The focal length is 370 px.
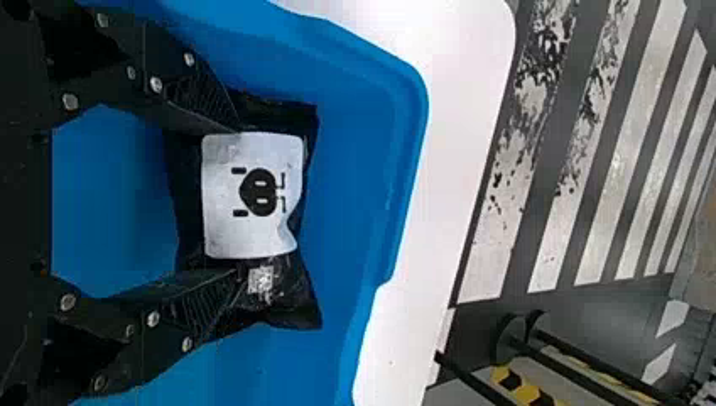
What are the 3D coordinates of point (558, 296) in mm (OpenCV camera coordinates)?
(1425, 680, 2592)

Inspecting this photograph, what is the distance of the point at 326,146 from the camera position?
0.23 m

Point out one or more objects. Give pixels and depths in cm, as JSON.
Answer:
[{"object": "black packet", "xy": [254, 195], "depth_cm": 18.5}]

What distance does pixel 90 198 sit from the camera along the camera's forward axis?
0.590ft

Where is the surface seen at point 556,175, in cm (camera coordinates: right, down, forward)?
(115.9, -15.6, 212.8)

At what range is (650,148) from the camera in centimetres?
306.6

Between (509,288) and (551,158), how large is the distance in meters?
0.78

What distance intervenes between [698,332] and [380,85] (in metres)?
10.28

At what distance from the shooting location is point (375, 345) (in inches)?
12.97

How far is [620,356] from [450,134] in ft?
16.62

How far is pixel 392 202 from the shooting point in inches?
8.03

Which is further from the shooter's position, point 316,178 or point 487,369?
point 487,369

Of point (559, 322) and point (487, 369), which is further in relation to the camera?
point (559, 322)

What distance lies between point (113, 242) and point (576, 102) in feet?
7.87

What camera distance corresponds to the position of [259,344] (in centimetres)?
25.6

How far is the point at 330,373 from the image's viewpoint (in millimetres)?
220

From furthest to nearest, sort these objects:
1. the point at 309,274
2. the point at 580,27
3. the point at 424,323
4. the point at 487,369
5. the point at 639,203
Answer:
the point at 639,203 → the point at 487,369 → the point at 580,27 → the point at 424,323 → the point at 309,274

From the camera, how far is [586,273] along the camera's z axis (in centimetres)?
282.9
